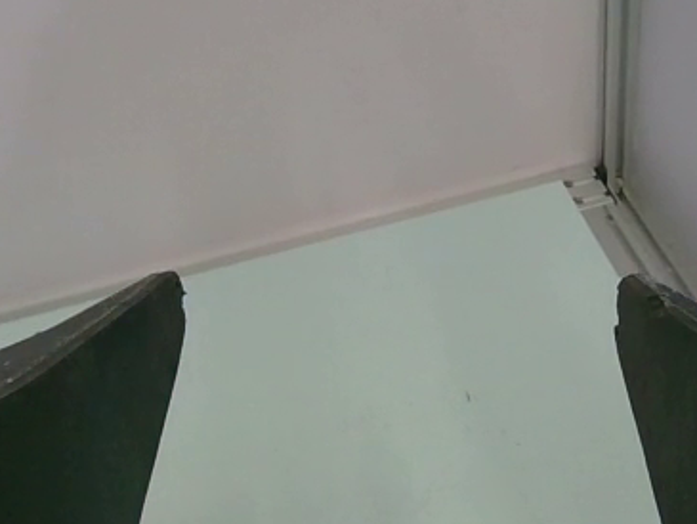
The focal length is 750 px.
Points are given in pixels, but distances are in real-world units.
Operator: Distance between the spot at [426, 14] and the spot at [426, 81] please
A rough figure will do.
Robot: 0.07 meters
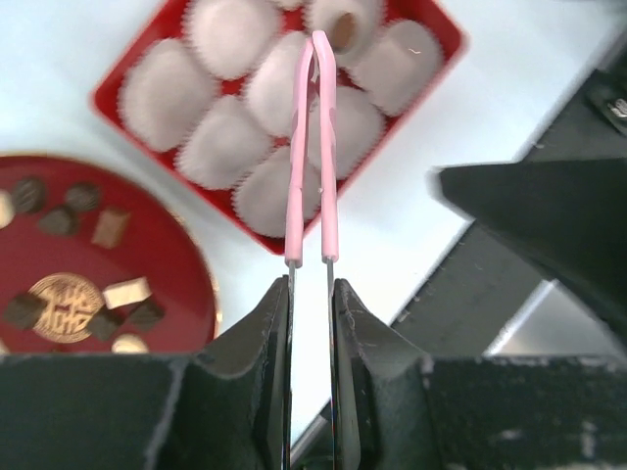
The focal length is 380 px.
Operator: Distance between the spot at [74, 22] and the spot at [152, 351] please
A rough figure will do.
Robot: 0.31 meters
